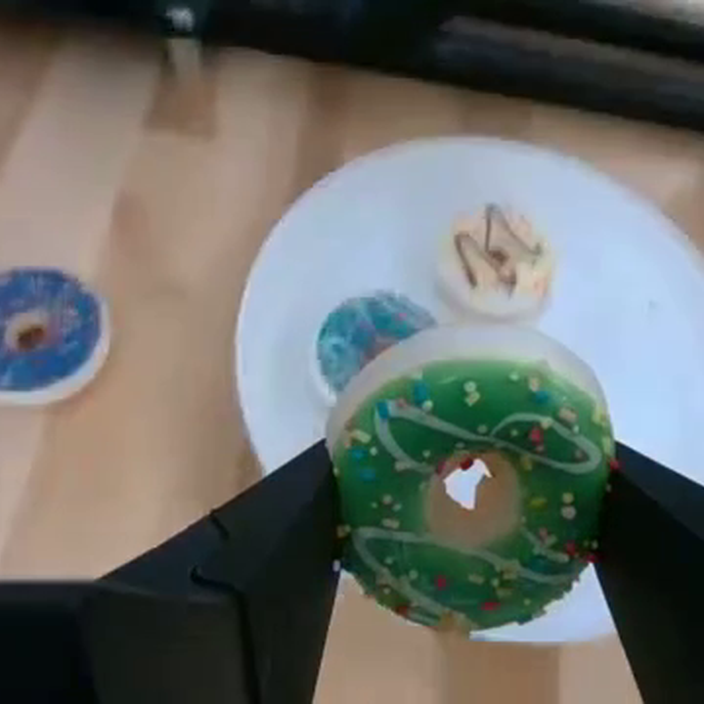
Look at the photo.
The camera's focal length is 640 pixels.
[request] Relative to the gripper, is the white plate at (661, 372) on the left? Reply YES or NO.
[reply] NO
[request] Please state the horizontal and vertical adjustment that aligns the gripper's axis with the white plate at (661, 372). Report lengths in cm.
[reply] right 9.1 cm; down 3.7 cm
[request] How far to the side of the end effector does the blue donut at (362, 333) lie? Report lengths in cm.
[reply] left 2.8 cm
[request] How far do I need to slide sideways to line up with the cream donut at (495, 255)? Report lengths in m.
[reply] right 0.024 m
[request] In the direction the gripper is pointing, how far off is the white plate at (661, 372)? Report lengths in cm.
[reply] 14.3 cm
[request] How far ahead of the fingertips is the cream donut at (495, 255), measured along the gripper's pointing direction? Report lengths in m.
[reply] 0.160 m
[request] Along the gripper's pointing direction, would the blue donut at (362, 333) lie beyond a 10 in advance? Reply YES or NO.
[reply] NO
